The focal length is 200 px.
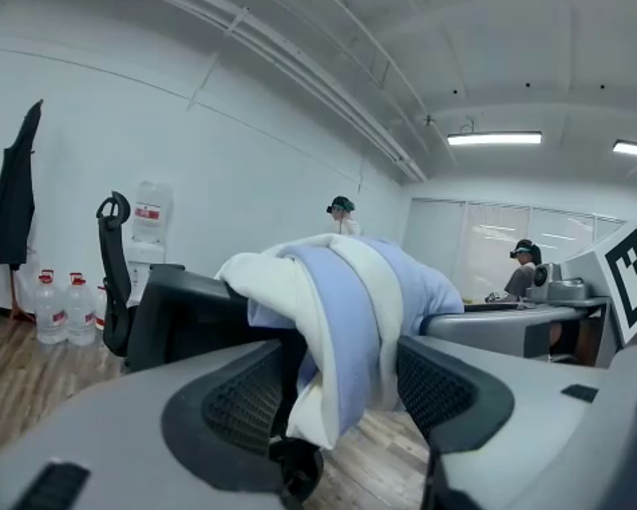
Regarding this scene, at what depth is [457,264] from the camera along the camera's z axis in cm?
283.4

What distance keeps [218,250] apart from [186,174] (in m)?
0.738

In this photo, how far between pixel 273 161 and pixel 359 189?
1.433 metres

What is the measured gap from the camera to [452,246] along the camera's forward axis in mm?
2906

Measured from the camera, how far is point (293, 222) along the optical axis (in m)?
2.305

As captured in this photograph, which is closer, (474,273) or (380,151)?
(474,273)

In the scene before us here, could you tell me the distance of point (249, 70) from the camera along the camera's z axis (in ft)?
5.020

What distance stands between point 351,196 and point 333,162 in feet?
1.843

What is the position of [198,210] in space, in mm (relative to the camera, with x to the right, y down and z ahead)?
(-1057, -373, 1636)

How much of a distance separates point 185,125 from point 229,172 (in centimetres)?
56.9

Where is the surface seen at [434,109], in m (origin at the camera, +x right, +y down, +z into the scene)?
(1.664, -2.135, 2.243)

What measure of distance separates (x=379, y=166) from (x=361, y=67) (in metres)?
1.675

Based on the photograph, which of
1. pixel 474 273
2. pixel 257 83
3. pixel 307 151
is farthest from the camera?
pixel 474 273

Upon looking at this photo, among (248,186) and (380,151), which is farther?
(380,151)

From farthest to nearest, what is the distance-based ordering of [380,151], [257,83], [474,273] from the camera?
[380,151] > [474,273] > [257,83]

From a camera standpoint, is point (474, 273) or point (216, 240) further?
point (474, 273)

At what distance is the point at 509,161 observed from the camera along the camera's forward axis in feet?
7.276

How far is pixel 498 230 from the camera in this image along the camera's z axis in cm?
238.6

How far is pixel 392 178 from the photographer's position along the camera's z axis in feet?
11.370

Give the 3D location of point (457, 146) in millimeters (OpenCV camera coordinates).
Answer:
(2487, -1955, 2866)

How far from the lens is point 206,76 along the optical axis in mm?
1325

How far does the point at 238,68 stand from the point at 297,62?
0.609m

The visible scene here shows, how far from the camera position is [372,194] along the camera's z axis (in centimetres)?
312.4
